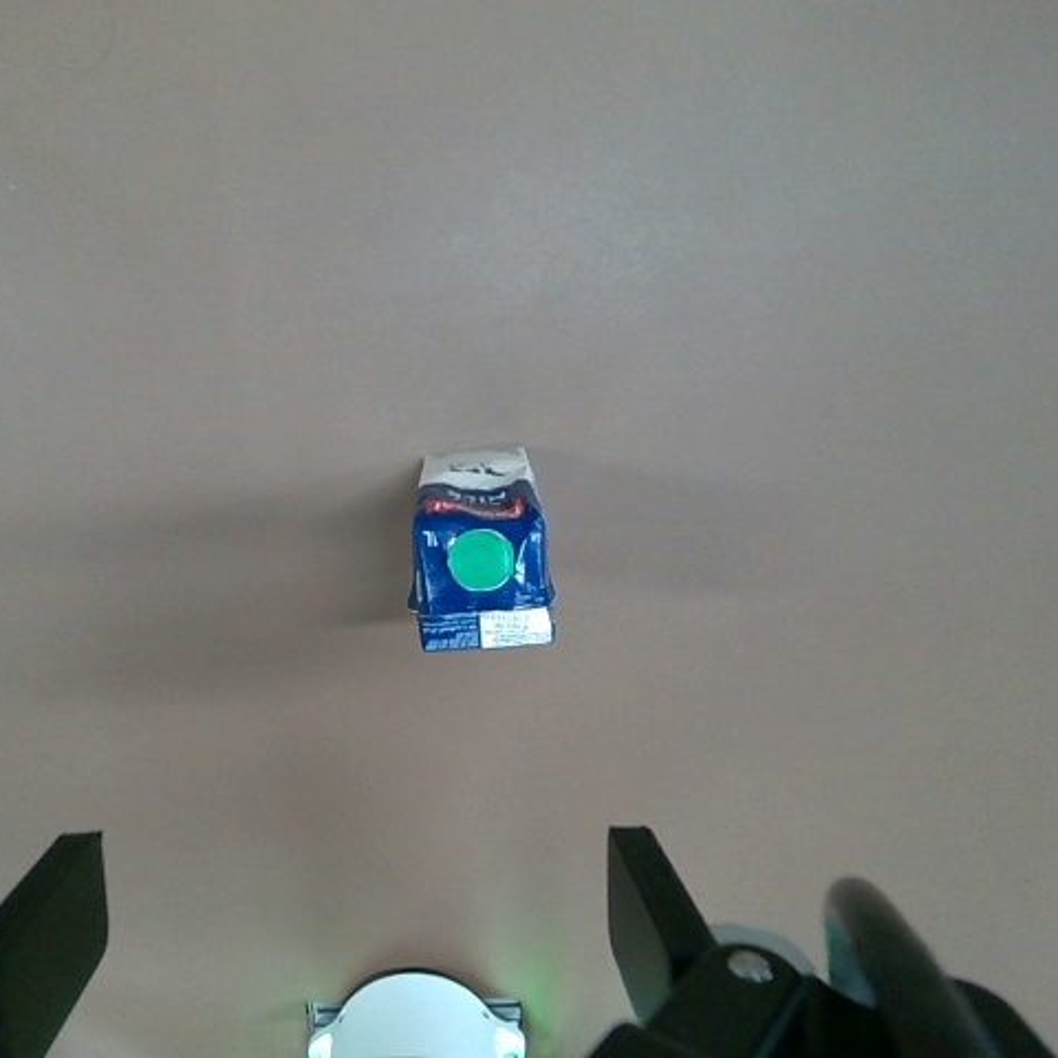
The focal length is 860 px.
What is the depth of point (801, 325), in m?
0.608
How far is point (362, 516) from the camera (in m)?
0.652
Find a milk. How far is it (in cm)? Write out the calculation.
Location: (481, 556)
Endpoints: (414, 554), (546, 546)
Apparent span = √((546 − 414)² + (554 − 546)²) = 132 px
Actual span ≈ 7.1 cm
Depth = focal length × actual span / apparent span = 860 × 7.1 / 132 = 46.3 cm
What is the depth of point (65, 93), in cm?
59.4
